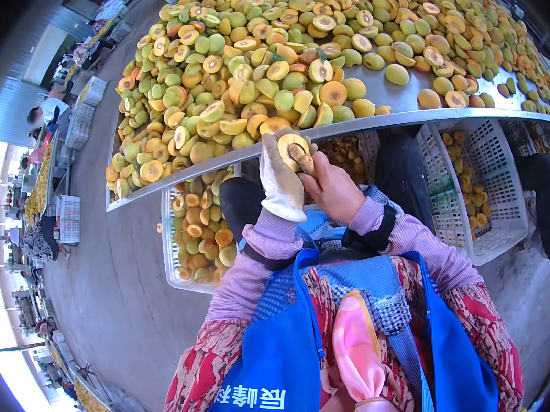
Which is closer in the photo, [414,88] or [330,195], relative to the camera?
[330,195]

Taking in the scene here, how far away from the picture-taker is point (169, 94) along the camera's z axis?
0.526 meters

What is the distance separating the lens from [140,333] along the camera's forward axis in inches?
46.47

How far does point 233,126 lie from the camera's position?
45.6 cm

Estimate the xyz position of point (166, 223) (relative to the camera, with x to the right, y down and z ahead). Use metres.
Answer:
(-0.430, 0.067, 0.753)

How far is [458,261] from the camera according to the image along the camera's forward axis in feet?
0.673

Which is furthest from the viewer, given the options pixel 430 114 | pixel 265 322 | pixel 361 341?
pixel 430 114

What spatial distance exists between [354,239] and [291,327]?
0.183 m

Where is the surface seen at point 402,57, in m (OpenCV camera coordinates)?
(0.323, -0.388, 0.368)

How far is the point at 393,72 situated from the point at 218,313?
0.626m

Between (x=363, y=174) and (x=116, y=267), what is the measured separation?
5.782 feet

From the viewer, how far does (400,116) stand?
358mm

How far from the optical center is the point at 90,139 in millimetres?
1662

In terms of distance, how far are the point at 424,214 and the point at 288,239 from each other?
0.281m

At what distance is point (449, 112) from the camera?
1.038 feet

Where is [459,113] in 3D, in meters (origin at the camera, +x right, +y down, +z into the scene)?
(0.418, -0.220, 0.305)

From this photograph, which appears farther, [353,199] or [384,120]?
[384,120]

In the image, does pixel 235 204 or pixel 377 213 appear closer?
pixel 377 213

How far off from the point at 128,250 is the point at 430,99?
5.784 ft

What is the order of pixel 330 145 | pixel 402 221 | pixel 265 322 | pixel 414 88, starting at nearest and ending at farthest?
pixel 265 322 < pixel 402 221 < pixel 414 88 < pixel 330 145

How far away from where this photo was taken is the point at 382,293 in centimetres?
17.9

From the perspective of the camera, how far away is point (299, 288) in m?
0.198

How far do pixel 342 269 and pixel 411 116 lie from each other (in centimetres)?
36.0
